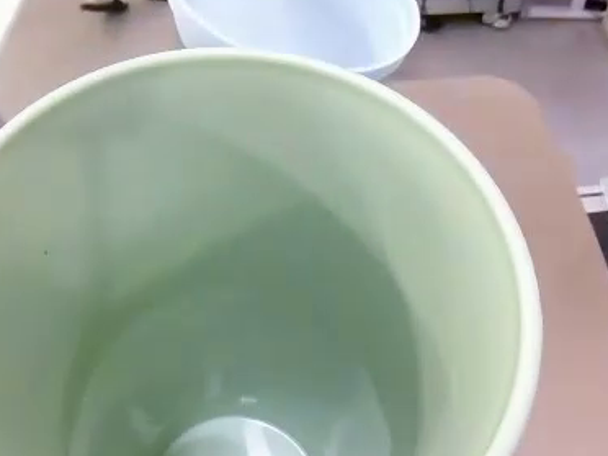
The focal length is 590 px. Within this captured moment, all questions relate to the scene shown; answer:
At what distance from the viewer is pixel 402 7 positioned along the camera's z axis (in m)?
0.268

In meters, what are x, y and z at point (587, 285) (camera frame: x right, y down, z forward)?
(0.250, 0.048, 0.481)

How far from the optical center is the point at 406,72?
1.962 meters

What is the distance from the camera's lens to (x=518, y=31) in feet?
6.764

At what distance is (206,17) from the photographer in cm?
26.2

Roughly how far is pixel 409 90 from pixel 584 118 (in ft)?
4.700

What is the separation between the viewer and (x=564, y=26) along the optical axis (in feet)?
6.785

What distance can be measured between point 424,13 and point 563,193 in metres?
1.781

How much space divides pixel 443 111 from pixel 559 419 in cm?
33.5

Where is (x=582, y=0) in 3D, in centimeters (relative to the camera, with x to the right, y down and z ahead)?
(110.0, -89.5, 204.7)

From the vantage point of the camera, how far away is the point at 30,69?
2189 millimetres

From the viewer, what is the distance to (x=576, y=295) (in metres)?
0.476

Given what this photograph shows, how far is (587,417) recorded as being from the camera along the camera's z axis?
41.4 cm

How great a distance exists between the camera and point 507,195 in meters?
0.541

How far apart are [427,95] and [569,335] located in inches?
11.77

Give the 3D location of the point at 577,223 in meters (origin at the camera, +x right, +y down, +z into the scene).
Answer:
(0.257, -0.006, 0.518)
